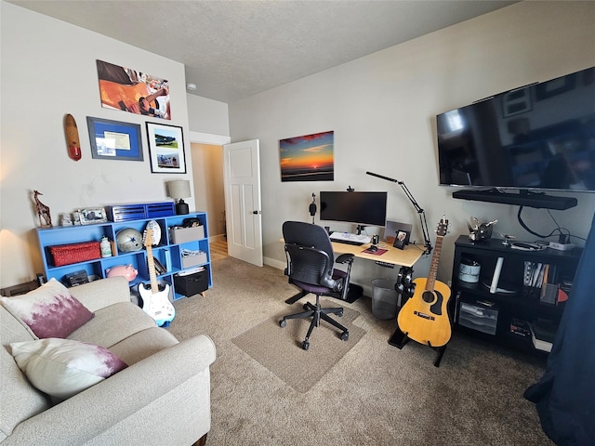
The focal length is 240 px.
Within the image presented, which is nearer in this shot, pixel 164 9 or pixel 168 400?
pixel 168 400

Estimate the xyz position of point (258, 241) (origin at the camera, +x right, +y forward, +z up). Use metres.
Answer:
(-0.60, 3.74, -0.28)

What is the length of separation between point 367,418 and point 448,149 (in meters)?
2.08

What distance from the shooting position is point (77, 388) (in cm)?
87

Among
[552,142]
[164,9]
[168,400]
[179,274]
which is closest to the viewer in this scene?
[168,400]

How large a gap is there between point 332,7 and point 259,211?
2.45 metres

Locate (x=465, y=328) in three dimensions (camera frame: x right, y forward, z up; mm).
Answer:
(1402, 2004, -881)

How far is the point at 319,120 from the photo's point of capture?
3.01 m

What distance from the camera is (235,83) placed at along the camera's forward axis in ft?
10.4

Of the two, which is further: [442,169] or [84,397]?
[442,169]

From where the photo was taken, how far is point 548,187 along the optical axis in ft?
5.19

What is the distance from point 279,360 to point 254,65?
300 cm

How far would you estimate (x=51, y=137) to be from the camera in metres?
2.05

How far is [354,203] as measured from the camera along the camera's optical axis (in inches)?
103

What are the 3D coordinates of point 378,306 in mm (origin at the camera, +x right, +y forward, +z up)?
(815, 2404, -834)

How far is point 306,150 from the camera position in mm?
3176

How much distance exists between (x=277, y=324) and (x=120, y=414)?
5.08 ft

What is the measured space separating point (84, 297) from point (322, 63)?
3.09 m

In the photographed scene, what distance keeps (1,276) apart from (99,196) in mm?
912

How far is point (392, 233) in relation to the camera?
255cm

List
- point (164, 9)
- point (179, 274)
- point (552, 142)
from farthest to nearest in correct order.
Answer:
point (179, 274) > point (164, 9) > point (552, 142)

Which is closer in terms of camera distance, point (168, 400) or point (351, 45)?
point (168, 400)

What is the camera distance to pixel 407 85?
2.35m
